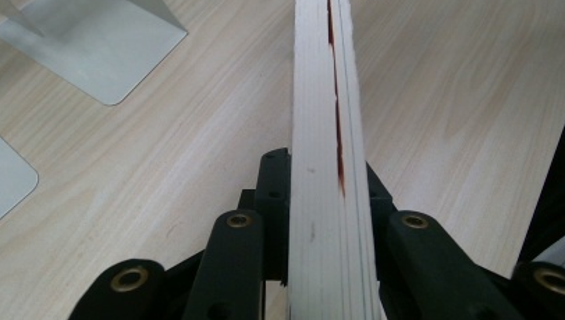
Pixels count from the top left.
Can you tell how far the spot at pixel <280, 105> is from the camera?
21.5 centimeters.
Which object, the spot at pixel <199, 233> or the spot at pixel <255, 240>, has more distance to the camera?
The spot at pixel <199, 233>.
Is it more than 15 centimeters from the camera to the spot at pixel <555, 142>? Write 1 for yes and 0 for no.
1
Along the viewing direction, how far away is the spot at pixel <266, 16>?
24.8 centimeters.
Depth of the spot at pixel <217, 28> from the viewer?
24.3 centimeters.
